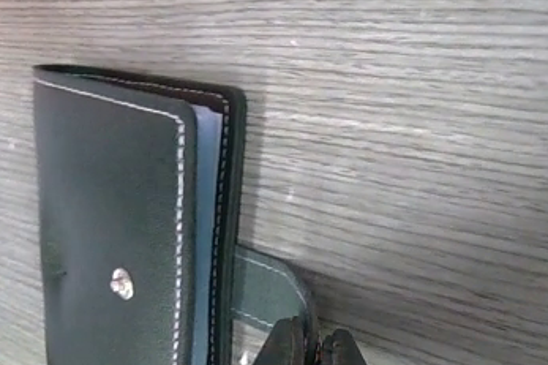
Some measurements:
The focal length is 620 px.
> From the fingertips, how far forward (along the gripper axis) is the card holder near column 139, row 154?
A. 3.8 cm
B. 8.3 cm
A.
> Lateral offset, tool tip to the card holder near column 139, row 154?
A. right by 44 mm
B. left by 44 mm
B.
